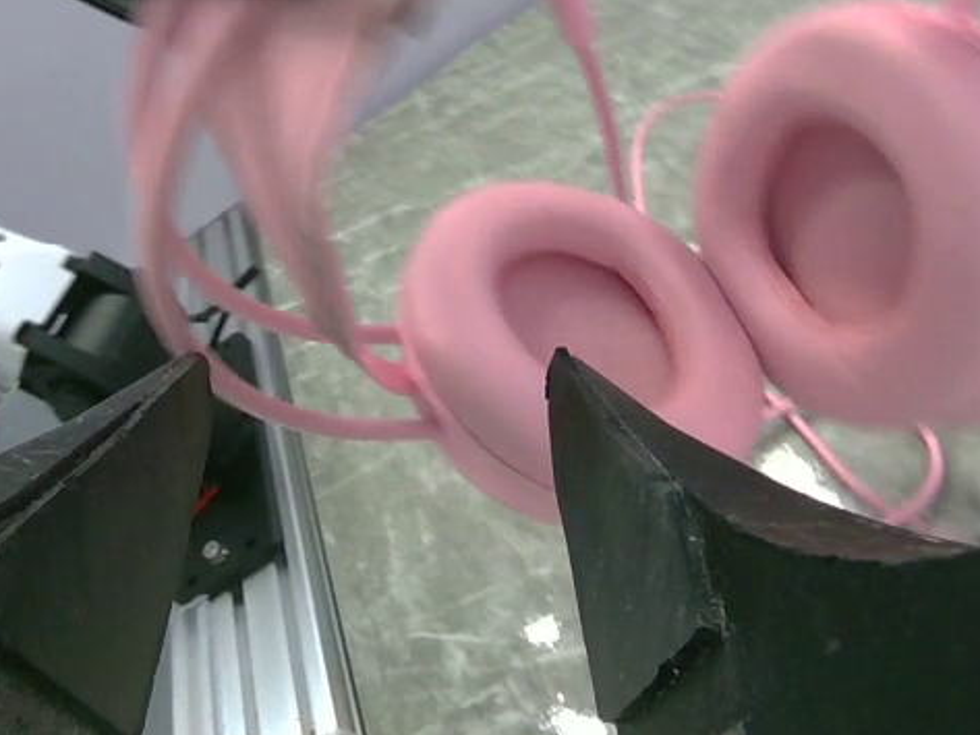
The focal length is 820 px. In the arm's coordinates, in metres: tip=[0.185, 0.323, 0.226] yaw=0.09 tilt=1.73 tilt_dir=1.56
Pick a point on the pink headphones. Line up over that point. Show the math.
Pink headphones: at (869, 276)
Spot straight below the gripper: (373, 373)
Error right in the picture: about 0.091 m
Error up in the picture: about 0.045 m
Picture right, in the arm's axes = (cos(yaw), sin(yaw)) = (cos(0.09), sin(0.09)) = (0.996, 0.090)
Picture up, in the arm's axes = (-sin(yaw), cos(yaw)) = (-0.090, 0.996)
Move = error right * picture right + error up * picture up = 0.091 * (0.996, 0.090) + 0.045 * (-0.090, 0.996) = (0.087, 0.053) m
Target = tip + move = (0.185, 0.323) + (0.087, 0.053) = (0.272, 0.376) m
Length of the move = sqrt(0.087^2 + 0.053^2) = 0.102 m
Lined up already (within 0.02 m)? 0.102 >= 0.02, so no
